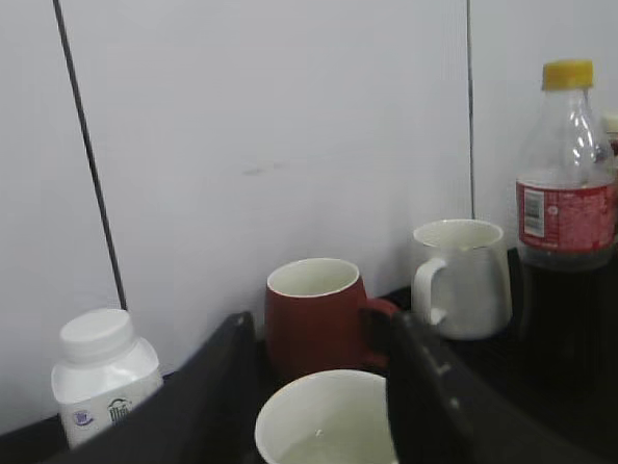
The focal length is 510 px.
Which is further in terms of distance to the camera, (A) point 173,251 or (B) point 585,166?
(A) point 173,251

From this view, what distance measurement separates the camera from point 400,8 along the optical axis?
50.0cm

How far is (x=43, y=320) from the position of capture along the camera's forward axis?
0.40 metres

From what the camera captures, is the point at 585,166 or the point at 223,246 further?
the point at 223,246

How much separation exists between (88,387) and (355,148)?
1.065 ft

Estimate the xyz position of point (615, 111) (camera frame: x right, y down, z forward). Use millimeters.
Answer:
(418, -164, 701)

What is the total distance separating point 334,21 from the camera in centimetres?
46.7

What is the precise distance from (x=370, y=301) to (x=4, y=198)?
28.0cm

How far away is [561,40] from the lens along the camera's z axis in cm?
62.1

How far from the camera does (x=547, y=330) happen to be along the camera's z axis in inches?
14.91

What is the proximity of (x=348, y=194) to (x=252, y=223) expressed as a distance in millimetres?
106

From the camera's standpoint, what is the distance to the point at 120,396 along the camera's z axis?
0.29 m

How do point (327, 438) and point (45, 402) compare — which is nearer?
point (327, 438)

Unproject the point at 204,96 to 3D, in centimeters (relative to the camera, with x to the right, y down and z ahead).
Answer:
(-8.7, -11.3, 42.2)

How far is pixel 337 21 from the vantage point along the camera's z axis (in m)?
0.47

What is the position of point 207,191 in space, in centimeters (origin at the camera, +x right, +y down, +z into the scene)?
(-8.8, -3.5, 44.0)

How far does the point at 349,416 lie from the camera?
27.8 cm

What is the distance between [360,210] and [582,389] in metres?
0.25

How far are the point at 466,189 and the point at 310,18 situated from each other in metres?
0.27

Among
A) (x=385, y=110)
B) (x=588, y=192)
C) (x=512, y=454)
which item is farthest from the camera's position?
(x=385, y=110)

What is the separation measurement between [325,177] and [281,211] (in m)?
0.06

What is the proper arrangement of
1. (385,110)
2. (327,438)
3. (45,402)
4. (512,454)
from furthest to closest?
(385,110) → (45,402) → (327,438) → (512,454)

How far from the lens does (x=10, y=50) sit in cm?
35.0
